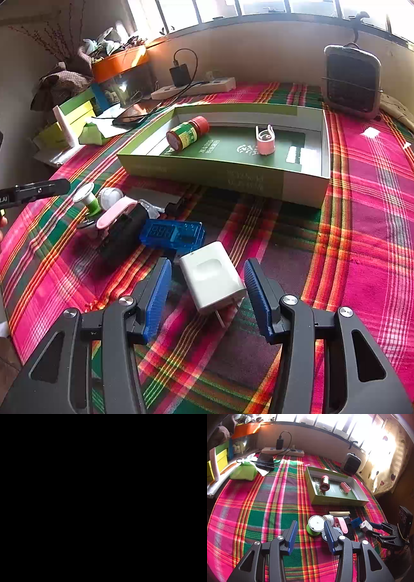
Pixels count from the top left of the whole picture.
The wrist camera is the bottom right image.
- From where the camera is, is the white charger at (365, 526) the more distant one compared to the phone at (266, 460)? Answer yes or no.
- No.
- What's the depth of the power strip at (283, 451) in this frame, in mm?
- About 362 millimetres.
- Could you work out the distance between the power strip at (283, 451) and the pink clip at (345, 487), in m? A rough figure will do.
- About 0.38 metres.
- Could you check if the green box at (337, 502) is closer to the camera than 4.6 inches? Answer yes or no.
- No.
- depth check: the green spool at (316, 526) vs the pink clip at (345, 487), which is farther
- The pink clip.
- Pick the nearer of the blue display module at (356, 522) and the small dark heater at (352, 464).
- The blue display module.
